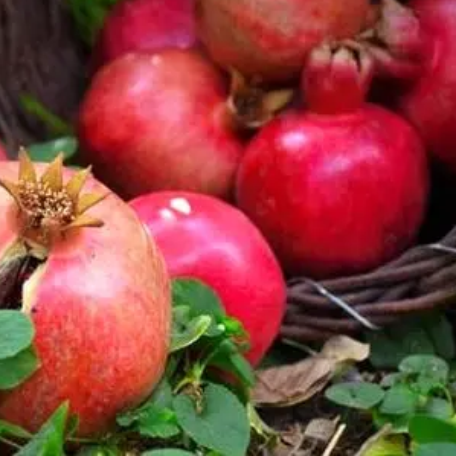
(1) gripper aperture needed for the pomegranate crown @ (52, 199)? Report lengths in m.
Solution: Around 0.034 metres
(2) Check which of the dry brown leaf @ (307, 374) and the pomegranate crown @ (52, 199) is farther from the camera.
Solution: The dry brown leaf
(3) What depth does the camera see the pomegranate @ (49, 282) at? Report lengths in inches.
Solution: Around 24.7 inches
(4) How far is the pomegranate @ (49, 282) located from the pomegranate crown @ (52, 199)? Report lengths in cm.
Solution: Around 2.7 centimetres
